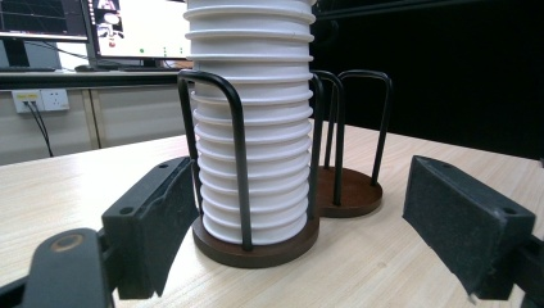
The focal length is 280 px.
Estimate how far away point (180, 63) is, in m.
1.83
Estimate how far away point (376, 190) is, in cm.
29.3
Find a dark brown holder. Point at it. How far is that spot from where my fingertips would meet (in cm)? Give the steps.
Where the fingertips would meet: at (295, 172), depth ~ 11.4 cm
Dark brown holder: at (350, 191), depth ~ 29.0 cm
Forward = object depth - fingertip depth = 29.0 - 11.4 = 17.6 cm
Right of the fingertips ~ 7.2 cm
Down from the fingertips ~ 3.2 cm
Total distance = sqrt(forward**2 + right**2 + down**2) = sqrt(17.6**2 + 7.2**2 + 3.2**2) = 19.3 cm
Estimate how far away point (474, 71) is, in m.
0.66
